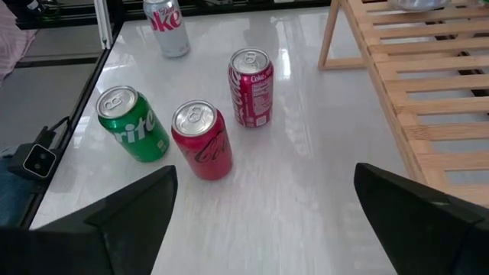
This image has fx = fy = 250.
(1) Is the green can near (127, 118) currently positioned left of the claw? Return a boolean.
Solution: true
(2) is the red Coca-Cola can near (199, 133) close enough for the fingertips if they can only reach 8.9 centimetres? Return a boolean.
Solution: false
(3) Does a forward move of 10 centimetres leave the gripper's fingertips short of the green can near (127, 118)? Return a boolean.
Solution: true
